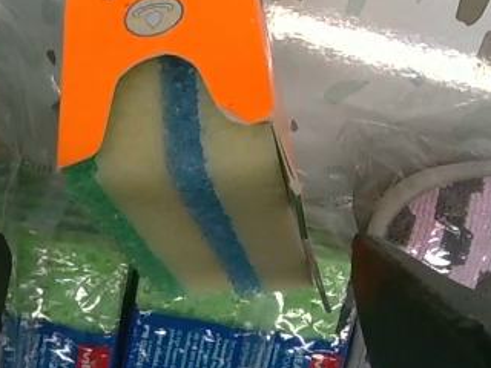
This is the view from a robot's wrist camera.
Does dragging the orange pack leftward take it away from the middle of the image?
yes
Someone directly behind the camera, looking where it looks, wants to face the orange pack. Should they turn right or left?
left
